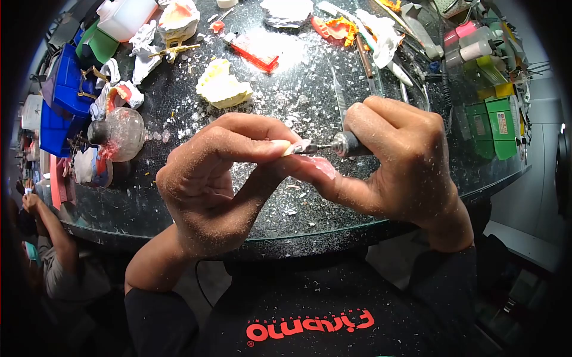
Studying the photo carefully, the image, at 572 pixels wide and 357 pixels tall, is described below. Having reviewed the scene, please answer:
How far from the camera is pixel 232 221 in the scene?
0.103m

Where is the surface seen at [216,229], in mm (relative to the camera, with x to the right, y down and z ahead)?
(-46, 34, 103)

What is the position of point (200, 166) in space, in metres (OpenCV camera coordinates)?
(-0.047, -0.004, 0.086)

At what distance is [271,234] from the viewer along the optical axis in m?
0.225

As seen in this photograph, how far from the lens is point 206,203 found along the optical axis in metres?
0.105

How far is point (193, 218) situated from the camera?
0.315 ft

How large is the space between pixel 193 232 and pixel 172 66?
0.238 m

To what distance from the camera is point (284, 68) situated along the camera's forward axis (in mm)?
205

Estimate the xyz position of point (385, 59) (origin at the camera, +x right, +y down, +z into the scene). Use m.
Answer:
(0.129, -0.156, 0.188)

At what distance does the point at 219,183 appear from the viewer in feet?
0.461

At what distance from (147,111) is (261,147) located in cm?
22.8

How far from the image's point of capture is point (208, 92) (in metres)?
0.180

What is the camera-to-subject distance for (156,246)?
0.480ft

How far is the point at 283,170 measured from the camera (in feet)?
0.357
